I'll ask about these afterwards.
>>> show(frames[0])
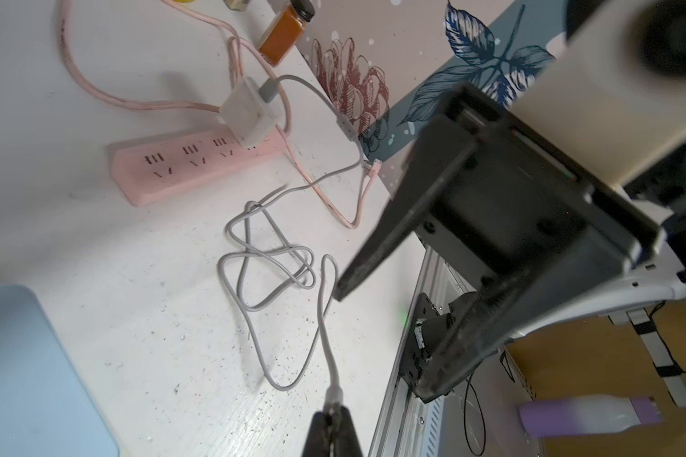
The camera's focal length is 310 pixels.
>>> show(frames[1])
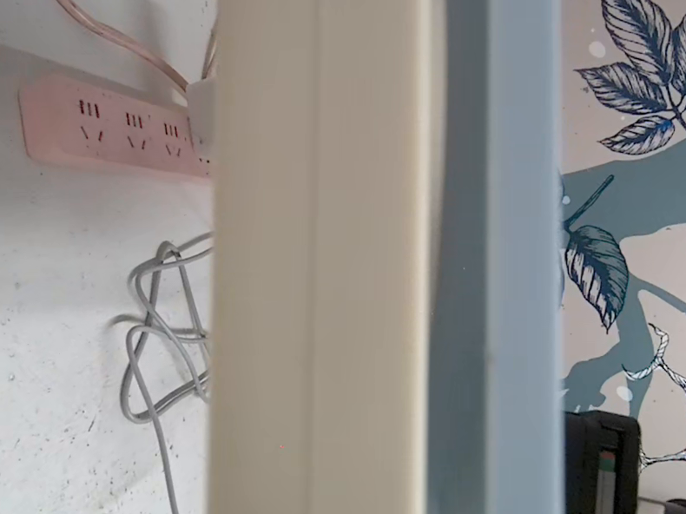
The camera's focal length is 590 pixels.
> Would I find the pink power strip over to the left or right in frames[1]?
left
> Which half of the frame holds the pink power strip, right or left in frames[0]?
left
